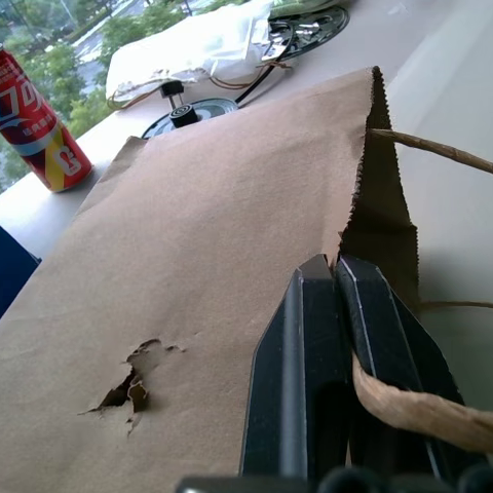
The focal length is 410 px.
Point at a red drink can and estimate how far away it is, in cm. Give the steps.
Location: (28, 117)
Edge pixels: (2, 136), (46, 103)
Apparent span = sqrt((46 - 2)^2 + (136 - 103)^2) = 55 px
Real span ≈ 5.7 cm
Depth = focal length * real span / apparent span = 410 * 5.7 / 55 = 42.5 cm
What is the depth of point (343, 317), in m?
0.07
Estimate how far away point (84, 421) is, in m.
0.12
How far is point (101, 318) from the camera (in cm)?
14.6
